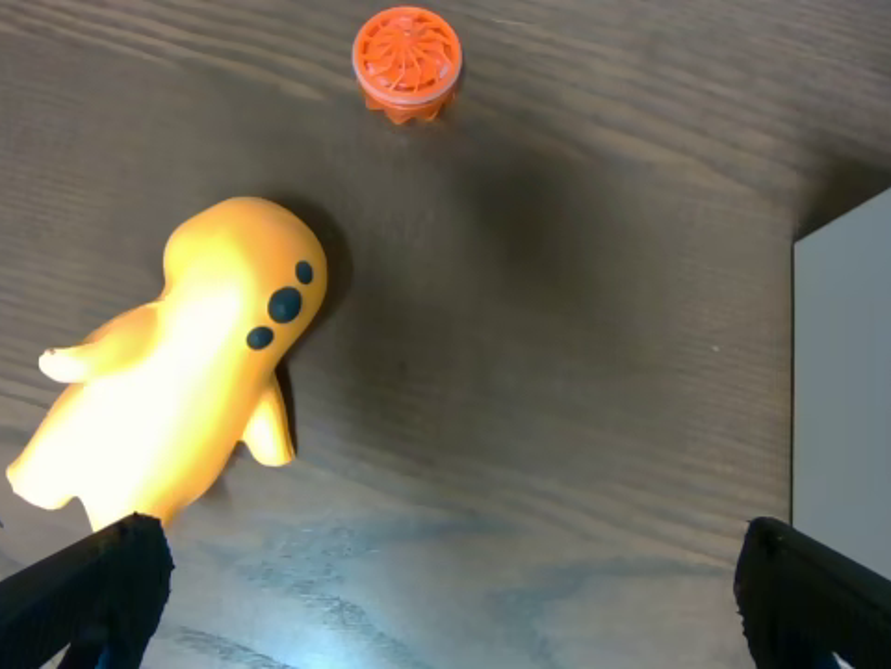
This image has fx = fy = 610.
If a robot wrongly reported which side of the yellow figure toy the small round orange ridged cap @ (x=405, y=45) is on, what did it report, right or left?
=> Left.
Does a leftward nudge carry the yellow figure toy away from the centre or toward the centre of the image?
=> Away from the centre.
